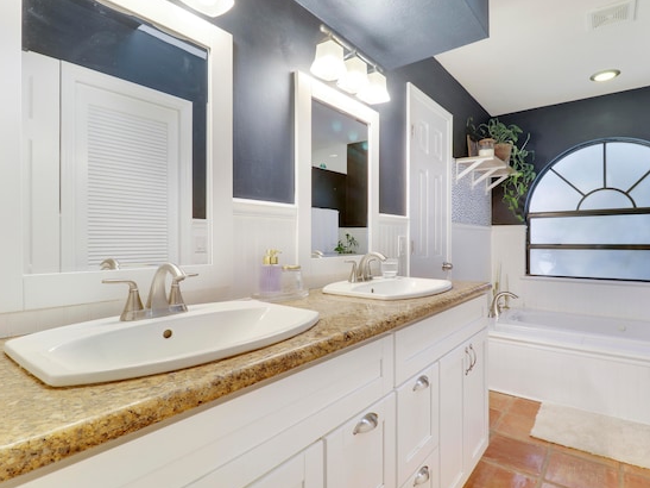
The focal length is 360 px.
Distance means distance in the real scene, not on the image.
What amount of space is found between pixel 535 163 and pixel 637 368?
84.0 inches

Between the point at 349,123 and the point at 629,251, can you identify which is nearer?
the point at 349,123

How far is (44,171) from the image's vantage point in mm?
915

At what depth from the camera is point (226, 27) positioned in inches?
51.0

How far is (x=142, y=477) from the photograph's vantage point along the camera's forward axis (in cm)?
52

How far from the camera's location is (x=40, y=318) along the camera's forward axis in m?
0.90

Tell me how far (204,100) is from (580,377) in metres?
2.75

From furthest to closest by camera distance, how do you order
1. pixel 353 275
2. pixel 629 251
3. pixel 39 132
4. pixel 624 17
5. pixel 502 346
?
pixel 629 251 > pixel 502 346 > pixel 624 17 > pixel 353 275 > pixel 39 132

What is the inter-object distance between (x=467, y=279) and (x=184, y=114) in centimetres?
276

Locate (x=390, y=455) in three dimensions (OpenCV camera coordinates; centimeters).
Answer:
(19, 62, 104)

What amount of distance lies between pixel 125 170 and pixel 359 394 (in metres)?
0.89

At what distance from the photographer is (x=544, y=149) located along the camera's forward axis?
11.3ft

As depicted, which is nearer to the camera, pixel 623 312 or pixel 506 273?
pixel 623 312

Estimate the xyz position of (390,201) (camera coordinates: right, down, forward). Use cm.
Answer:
(41, -26, 219)

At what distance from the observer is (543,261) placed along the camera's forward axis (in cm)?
357

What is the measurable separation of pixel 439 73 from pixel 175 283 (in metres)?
2.56

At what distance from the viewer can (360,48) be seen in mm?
1848

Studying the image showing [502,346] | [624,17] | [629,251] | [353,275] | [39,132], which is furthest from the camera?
[629,251]

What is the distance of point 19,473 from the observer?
1.31 ft

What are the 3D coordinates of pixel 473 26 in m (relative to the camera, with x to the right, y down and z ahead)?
(0.72, -1.04, 1.67)

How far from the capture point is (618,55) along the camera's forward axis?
2.45 meters

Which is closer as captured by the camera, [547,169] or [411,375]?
[411,375]

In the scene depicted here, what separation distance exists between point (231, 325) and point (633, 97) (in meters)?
3.92
